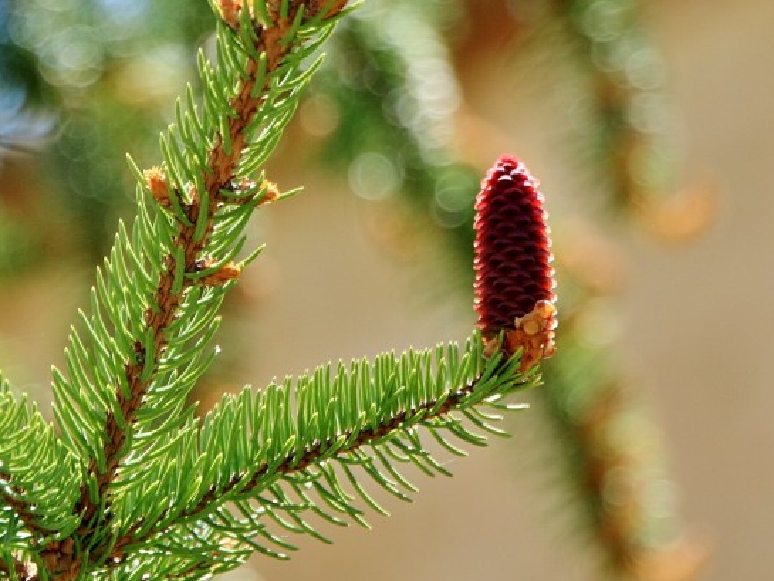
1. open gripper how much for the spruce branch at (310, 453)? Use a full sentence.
For the spruce branch at (310, 453), the width is 31 millimetres.
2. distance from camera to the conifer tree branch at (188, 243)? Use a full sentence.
Along the camera's viewing axis, the conifer tree branch at (188, 243) is 451 millimetres out.
